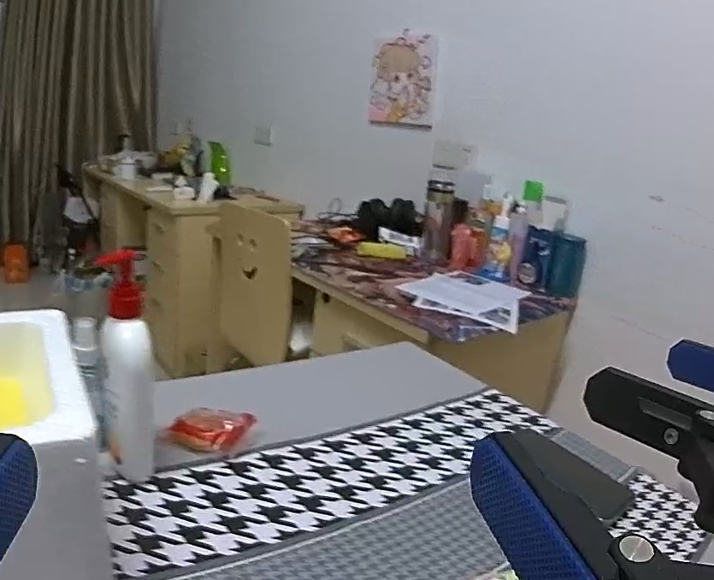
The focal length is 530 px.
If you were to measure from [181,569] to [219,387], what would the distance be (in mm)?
289

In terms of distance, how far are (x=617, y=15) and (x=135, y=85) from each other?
3.337 m

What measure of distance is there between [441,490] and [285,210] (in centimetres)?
175.4

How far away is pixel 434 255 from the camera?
1398 mm

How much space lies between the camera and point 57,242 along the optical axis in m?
2.960

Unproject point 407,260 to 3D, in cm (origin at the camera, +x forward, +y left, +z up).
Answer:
(136.6, -13.2, 7.5)

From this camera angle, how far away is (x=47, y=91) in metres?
2.988

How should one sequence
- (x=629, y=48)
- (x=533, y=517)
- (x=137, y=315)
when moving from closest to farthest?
(x=533, y=517) < (x=137, y=315) < (x=629, y=48)

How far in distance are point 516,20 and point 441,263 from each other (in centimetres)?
71.3

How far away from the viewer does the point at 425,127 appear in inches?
63.20

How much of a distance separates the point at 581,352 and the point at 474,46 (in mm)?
894

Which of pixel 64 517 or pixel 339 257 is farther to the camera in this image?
pixel 339 257

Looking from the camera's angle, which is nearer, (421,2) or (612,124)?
(612,124)

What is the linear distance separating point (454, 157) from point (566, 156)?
38.2cm

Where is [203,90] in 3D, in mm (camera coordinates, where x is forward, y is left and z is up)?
(2844, 865, 1180)

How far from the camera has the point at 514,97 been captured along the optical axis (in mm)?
1340

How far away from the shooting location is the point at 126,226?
8.203ft

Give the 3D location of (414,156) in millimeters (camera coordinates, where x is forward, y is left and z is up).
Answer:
(1657, -193, 422)

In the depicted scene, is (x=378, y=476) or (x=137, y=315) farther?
(x=378, y=476)

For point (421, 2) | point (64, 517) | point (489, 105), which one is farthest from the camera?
point (421, 2)

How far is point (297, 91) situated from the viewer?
2129 millimetres

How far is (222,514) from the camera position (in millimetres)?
392

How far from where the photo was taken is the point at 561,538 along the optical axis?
8.0cm
